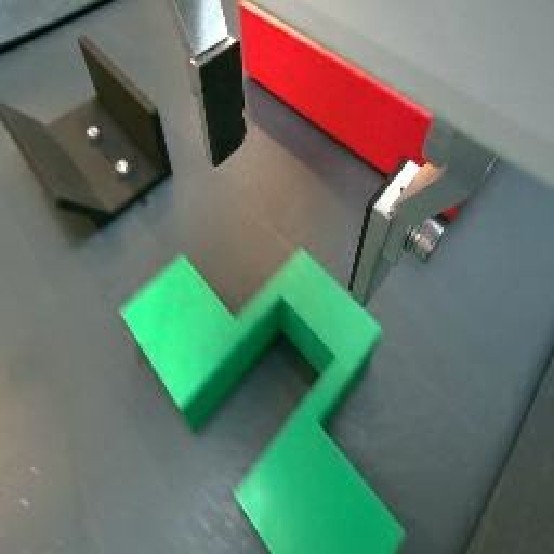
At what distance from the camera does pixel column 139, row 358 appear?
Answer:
8.4 inches
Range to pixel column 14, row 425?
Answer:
7.7 inches
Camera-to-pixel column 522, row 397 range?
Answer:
7.8 inches
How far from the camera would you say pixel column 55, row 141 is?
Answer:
11.5 inches
